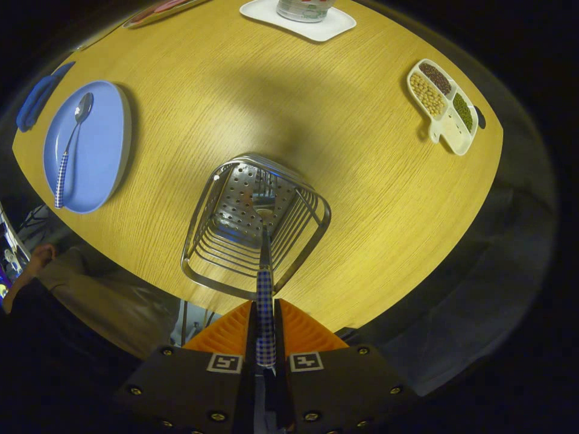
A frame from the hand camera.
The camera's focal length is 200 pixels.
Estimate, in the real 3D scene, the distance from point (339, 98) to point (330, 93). 1.2 centimetres.
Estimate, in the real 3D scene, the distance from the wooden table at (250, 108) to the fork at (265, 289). 19.2 centimetres.
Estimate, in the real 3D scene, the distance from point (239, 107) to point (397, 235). 26.7 centimetres.
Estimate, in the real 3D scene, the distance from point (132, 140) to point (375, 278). 40.3 centimetres.
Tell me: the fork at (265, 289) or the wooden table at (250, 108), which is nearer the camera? The fork.
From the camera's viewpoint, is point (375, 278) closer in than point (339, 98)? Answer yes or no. No.
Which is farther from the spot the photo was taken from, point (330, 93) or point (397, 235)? Point (397, 235).
